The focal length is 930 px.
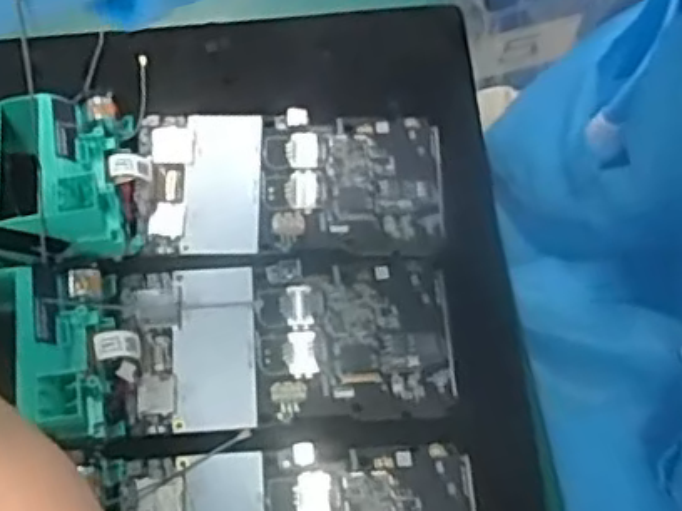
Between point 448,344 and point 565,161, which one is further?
point 565,161

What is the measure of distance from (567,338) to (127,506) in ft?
0.685

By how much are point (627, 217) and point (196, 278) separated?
0.593ft

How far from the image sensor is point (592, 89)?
16.21 inches

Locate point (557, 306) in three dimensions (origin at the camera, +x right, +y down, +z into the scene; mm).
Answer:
(100, 24, 436)

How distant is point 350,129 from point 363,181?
0.027 metres

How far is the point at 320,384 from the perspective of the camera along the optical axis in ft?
1.193

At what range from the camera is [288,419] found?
1.173 feet

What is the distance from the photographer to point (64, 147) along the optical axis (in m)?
0.371

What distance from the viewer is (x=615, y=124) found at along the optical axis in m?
0.392

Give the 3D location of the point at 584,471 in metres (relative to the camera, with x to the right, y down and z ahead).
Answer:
(0.111, 0.099, 0.428)

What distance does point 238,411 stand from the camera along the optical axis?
359 millimetres

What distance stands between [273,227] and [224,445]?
9.3cm

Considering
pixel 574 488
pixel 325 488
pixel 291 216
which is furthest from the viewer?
pixel 574 488

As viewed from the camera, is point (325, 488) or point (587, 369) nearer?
point (325, 488)

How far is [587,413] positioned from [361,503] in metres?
0.136

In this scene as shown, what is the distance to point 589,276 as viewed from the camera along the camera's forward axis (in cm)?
43.8

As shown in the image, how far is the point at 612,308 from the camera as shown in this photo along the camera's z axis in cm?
42.0

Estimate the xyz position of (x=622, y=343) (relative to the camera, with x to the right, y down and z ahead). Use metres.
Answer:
(0.123, 0.038, 0.410)

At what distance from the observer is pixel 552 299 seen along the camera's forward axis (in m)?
0.439

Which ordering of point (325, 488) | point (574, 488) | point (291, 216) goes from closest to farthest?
point (325, 488)
point (291, 216)
point (574, 488)

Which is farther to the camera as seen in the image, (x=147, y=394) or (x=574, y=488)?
(x=574, y=488)

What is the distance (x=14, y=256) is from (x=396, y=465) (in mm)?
171
